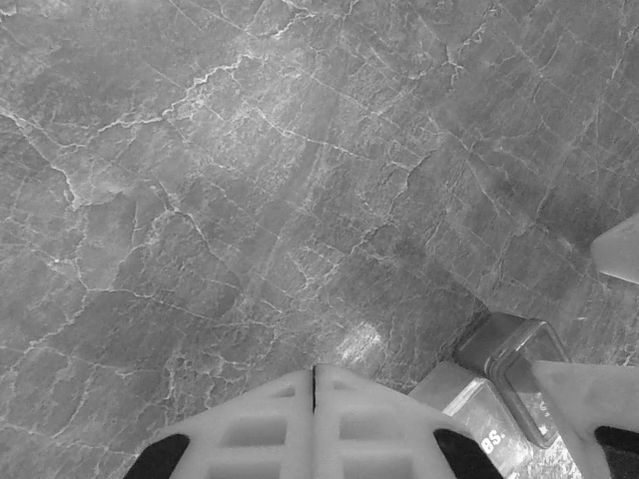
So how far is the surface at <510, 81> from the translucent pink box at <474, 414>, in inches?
4.8 in
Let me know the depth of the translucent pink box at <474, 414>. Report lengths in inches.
5.0 in
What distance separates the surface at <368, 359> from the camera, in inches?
5.4 in
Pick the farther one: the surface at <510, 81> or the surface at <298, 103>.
the surface at <510, 81>
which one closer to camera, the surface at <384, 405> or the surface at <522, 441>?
the surface at <384, 405>
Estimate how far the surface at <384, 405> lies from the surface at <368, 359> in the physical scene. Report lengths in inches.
2.9 in
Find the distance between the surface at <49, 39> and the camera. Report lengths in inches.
4.0 in
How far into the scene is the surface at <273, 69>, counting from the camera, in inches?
4.8 in
